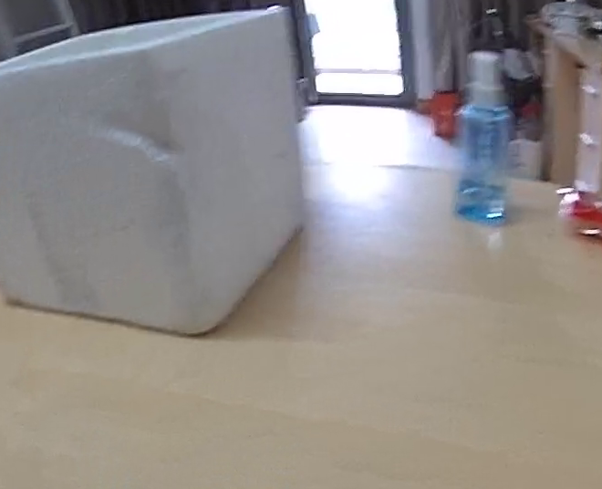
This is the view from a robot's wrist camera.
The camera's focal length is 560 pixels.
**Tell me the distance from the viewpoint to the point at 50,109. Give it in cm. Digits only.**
25.8

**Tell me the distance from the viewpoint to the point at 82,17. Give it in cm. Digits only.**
355.6

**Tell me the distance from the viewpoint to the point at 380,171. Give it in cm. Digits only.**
52.7

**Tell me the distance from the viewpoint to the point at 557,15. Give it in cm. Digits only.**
233.3

